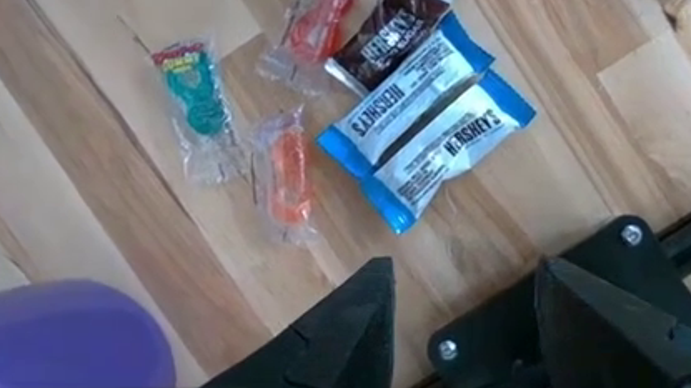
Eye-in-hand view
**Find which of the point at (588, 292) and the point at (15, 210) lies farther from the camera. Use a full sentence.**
In this photo, of the point at (588, 292) and the point at (15, 210), the more distant one is the point at (15, 210).

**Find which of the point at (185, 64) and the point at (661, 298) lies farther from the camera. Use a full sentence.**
In this photo, of the point at (185, 64) and the point at (661, 298), the more distant one is the point at (185, 64).

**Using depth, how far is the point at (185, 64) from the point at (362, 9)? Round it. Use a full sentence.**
The distance from the point at (185, 64) to the point at (362, 9) is 0.09 metres.

